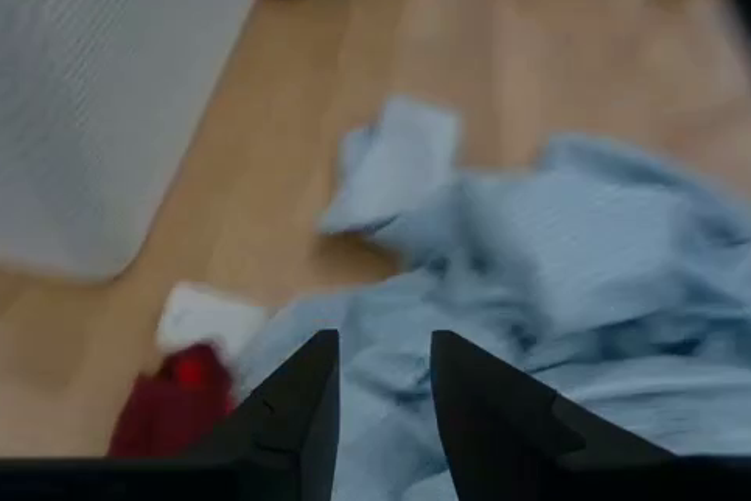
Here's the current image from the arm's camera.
Input: vertical gripper-frame offset to the small red garment located at (179,402)?
[A] down: 6.1 centimetres
[B] up: 6.1 centimetres
Output: A
Input: How far left/right must the TCP travel to sit in line with the small red garment located at (179,402)?
[A] left: 7.4 centimetres
[B] right: 7.4 centimetres
Output: A
Input: Exercise: find the lateral displacement from the fingertips to the grey garment located at (602,269).
[A] left: 9.6 centimetres
[B] right: 9.6 centimetres
Output: B
Input: With 13 centimetres more along my pointing direction, would I still be short of the small red garment located at (179,402)?
[A] Yes
[B] No
Output: B
